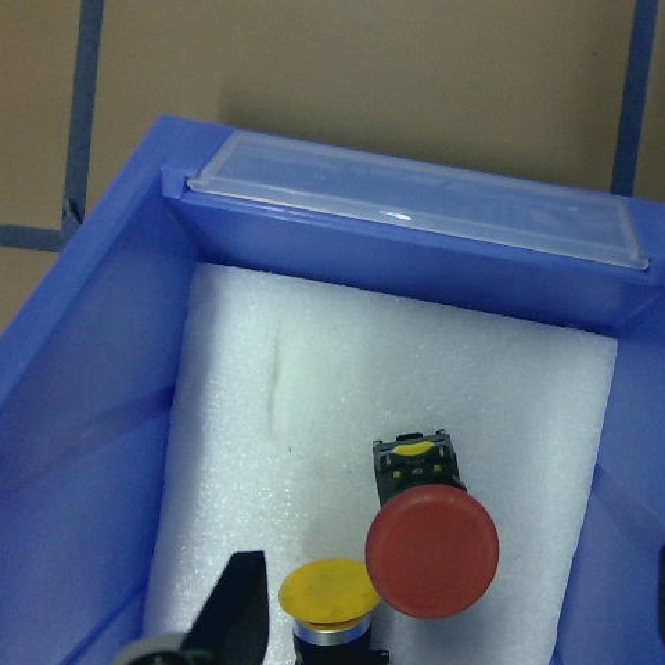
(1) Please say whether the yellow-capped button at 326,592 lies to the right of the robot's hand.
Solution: no
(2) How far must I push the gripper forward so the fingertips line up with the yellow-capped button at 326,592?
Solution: 2.8 in
